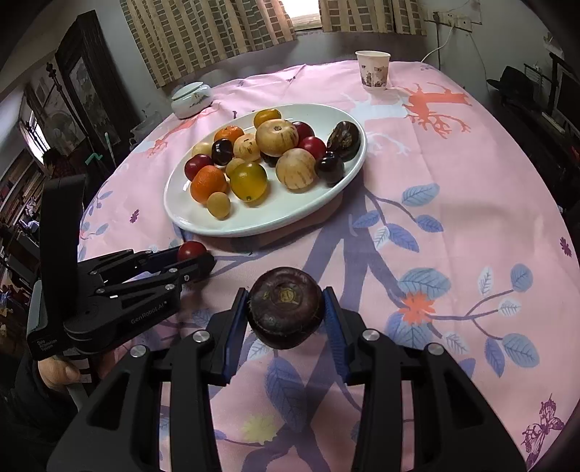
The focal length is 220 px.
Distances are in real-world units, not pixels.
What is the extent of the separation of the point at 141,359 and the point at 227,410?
4.13 inches

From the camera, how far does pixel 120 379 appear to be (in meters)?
0.05

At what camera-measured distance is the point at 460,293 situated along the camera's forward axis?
4.97 inches

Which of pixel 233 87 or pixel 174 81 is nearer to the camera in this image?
pixel 233 87

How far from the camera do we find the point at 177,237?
237 millimetres

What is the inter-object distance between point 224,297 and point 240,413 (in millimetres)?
98

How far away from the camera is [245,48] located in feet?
2.44

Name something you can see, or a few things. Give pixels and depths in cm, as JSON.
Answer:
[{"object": "dark fruit", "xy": [285, 307], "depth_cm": 10.4}, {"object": "plate", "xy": [290, 218], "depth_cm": 17.3}]

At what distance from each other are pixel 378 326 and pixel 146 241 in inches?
11.21

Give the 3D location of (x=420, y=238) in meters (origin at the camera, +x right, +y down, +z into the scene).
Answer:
(0.113, 0.001, 0.165)

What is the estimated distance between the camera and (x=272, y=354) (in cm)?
14.6

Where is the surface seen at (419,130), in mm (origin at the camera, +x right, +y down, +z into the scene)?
(183, -148, 243)

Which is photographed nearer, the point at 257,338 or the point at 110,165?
the point at 257,338

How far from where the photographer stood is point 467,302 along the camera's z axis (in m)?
0.12

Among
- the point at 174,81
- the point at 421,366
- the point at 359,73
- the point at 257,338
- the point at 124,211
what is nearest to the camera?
the point at 421,366

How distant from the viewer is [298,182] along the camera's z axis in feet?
0.70

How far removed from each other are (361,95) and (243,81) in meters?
0.47

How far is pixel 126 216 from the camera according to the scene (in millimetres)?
316
